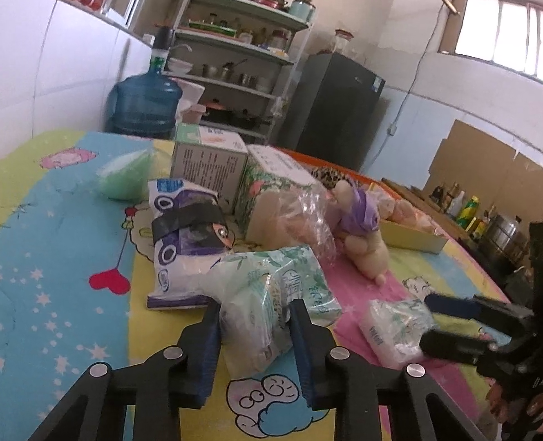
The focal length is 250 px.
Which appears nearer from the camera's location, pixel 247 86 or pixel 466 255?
pixel 466 255

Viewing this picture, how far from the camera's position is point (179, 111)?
1178 millimetres

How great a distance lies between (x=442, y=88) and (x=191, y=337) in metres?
2.230

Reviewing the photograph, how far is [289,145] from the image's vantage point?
2067 mm

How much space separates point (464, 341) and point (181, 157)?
0.809 ft

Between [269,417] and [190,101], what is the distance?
1389 mm

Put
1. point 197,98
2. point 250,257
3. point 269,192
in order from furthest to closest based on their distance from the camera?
point 197,98, point 269,192, point 250,257

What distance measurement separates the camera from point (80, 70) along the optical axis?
395 mm

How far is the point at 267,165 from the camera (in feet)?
0.758

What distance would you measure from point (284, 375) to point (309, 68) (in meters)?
2.334

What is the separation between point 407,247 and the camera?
339 millimetres

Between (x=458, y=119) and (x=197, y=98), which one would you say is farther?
(x=458, y=119)

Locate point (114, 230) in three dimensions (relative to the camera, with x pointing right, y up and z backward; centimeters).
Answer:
(-12.2, -0.5, -16.9)

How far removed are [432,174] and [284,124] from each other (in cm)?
136.6

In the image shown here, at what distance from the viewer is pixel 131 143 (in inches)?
13.40

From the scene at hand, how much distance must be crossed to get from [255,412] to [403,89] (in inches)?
96.76

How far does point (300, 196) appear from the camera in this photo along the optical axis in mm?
197

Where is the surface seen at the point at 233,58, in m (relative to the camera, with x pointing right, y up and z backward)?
(-0.307, 1.435, -1.868)

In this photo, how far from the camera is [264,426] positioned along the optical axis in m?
0.090

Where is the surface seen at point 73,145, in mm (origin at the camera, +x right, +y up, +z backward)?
(-289, 118, -277)

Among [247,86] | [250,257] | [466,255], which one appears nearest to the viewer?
[250,257]

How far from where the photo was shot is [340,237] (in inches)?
9.05

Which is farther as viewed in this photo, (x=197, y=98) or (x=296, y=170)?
(x=197, y=98)
